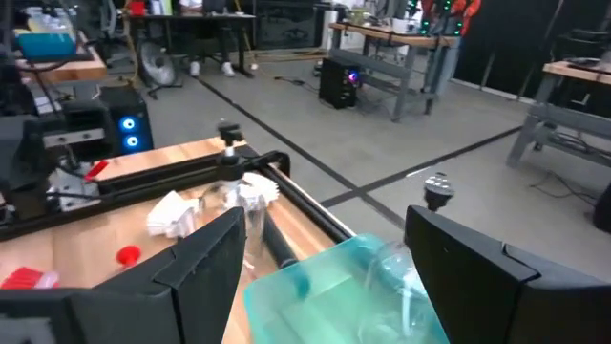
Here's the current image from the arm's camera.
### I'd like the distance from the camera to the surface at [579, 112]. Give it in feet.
Approx. 7.0 ft

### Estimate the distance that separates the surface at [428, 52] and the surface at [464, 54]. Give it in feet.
Approx. 5.5 ft

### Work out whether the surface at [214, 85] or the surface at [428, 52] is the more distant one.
The surface at [214, 85]

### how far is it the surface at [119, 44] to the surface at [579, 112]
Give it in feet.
Approx. 16.5 ft

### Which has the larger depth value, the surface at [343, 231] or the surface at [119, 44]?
The surface at [119, 44]

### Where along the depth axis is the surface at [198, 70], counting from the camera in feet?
Approx. 14.3 ft

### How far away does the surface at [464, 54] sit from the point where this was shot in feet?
Approx. 15.1 ft

